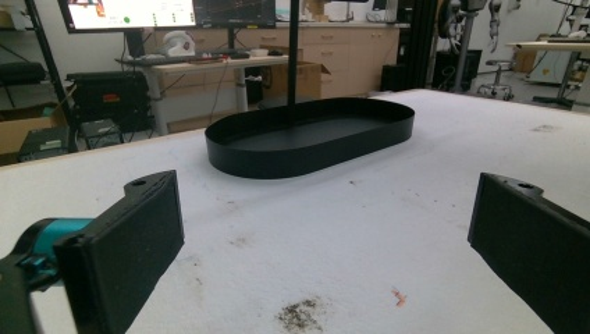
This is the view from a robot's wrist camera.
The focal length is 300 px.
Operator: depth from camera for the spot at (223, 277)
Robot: 18.4 centimeters
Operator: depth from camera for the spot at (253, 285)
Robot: 17.8 centimeters
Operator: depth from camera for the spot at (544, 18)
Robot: 251.1 centimeters
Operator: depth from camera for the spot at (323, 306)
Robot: 16.4 centimeters
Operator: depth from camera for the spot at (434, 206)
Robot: 26.5 centimeters
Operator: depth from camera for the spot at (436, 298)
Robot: 17.0 centimeters
